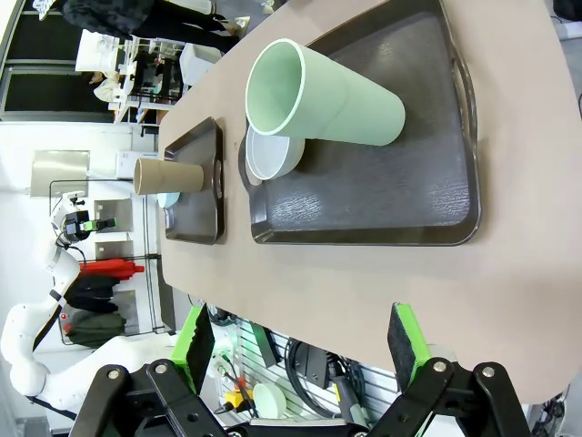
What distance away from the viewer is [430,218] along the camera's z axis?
328 millimetres

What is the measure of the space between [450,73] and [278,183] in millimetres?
322

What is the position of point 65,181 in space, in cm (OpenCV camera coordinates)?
(-285.8, -57.9, 345.6)

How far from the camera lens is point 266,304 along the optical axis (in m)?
0.591

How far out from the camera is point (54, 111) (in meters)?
3.321

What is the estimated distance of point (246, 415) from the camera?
3.007 ft

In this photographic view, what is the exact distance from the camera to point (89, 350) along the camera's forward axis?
3.538 meters

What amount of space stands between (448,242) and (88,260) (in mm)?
4326

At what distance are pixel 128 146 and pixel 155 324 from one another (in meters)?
2.492

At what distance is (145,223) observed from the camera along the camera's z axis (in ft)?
13.629

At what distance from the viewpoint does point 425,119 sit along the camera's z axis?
0.324m

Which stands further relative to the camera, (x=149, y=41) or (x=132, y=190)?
(x=132, y=190)

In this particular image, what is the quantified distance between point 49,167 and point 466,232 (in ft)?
14.708

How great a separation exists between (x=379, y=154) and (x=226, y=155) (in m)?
0.402

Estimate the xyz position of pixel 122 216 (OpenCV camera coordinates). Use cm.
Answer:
(-224.9, -14.8, 397.6)

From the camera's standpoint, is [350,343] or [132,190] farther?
[132,190]

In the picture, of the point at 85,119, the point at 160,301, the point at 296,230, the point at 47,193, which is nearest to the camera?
the point at 296,230

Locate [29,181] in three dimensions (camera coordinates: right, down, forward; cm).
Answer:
(-326.8, -57.0, 315.0)

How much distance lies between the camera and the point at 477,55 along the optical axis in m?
0.268

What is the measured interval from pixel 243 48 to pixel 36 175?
402.9 cm

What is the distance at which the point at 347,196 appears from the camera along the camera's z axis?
0.419 meters

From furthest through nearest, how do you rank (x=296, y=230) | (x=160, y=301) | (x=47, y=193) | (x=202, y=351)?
1. (x=160, y=301)
2. (x=47, y=193)
3. (x=296, y=230)
4. (x=202, y=351)

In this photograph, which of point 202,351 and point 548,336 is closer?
point 202,351
